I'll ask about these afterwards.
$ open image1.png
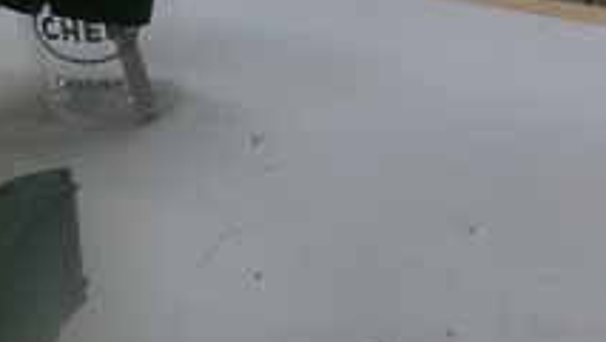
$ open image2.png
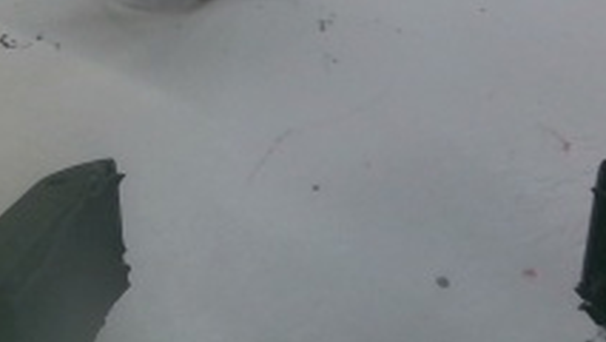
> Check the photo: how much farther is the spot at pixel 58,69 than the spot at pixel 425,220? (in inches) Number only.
2.4
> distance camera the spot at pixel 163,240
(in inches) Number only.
6.8
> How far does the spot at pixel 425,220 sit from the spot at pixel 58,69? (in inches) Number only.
5.9
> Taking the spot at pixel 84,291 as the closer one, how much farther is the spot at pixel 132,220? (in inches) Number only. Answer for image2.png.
3.7
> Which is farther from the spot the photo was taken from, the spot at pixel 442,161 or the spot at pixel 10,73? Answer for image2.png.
spot at pixel 10,73
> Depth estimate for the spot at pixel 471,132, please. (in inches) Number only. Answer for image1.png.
11.1
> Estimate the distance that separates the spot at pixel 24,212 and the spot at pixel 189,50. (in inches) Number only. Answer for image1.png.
11.9
